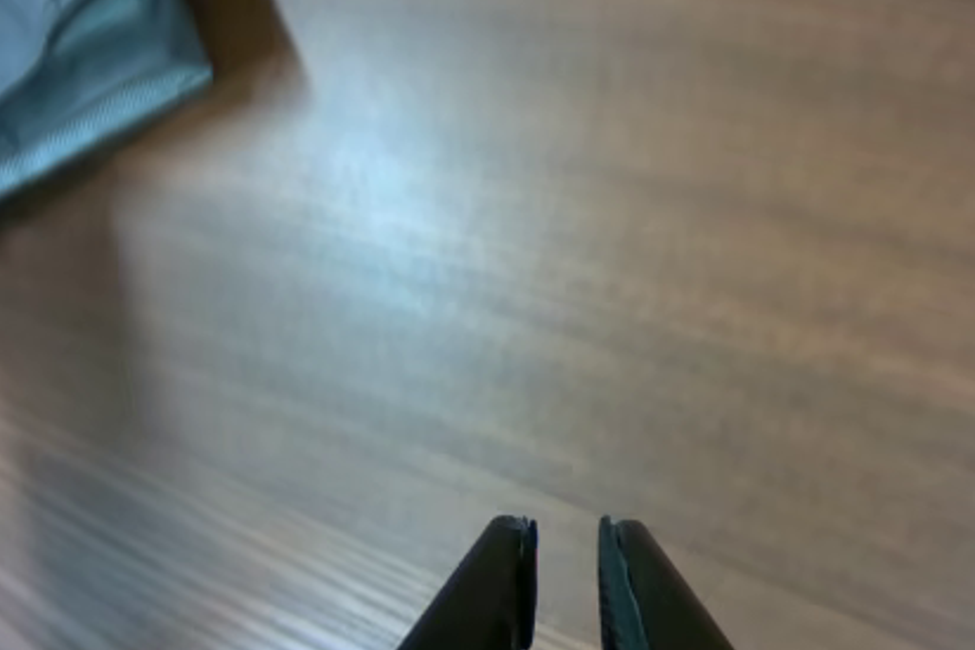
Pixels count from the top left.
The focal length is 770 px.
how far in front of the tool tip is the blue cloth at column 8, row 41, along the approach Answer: 28.3 cm
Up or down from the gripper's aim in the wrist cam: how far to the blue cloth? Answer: up: 2.3 cm
